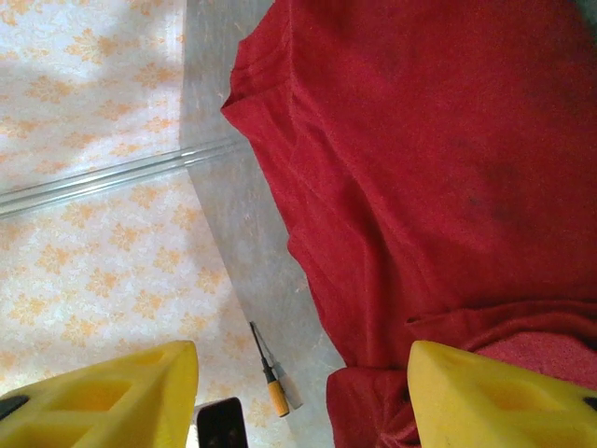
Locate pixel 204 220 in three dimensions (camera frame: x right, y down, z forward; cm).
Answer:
(-20.8, 0.0, 77.7)

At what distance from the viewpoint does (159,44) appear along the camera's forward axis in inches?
17.38

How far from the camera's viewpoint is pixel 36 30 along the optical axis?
1.182 feet

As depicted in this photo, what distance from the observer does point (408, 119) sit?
142 millimetres

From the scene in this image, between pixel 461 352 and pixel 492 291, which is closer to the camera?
pixel 461 352

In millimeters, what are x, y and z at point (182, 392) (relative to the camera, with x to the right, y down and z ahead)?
(-28, 39, 83)

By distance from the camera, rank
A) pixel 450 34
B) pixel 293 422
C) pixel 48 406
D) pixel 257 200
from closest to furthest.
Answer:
pixel 48 406 < pixel 450 34 < pixel 257 200 < pixel 293 422

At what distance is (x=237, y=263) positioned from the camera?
0.58 m

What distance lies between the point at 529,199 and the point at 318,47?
0.358 feet

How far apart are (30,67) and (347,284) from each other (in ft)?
1.40

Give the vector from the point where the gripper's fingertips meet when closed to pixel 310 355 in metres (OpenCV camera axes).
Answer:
(0.008, 0.110, 0.302)

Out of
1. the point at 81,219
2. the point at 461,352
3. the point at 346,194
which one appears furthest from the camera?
the point at 81,219

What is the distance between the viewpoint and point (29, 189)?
65.9 centimetres

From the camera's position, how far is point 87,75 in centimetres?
44.5

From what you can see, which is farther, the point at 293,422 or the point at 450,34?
the point at 293,422

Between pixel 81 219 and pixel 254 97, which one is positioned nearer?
pixel 254 97

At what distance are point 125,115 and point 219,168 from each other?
0.21m

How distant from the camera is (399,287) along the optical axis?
18.1cm

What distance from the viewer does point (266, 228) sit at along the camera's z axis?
15.03 inches

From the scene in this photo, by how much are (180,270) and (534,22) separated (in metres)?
0.73

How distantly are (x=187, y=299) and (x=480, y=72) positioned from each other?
709 millimetres

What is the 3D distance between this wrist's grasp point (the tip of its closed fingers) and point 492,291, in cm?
7.5

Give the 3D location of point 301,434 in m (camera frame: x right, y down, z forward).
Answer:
(-0.001, 0.346, 0.588)

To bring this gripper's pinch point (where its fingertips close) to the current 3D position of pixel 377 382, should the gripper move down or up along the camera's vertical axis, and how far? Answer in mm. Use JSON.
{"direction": "down", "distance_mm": 63}

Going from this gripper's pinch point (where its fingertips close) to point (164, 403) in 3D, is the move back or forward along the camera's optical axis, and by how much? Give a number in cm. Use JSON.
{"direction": "back", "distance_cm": 2.0}

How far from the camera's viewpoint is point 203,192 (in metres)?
0.64

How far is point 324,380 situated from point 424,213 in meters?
0.29
